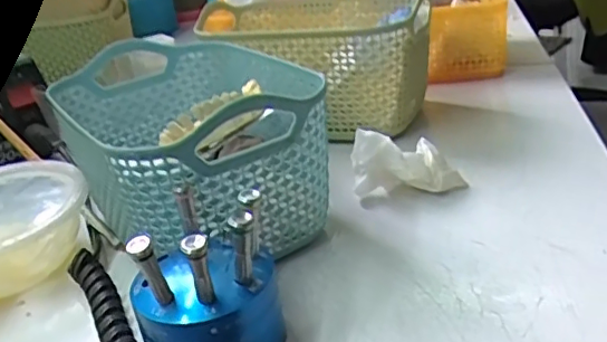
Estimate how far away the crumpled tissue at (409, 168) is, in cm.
36.4
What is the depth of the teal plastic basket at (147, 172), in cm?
35.7
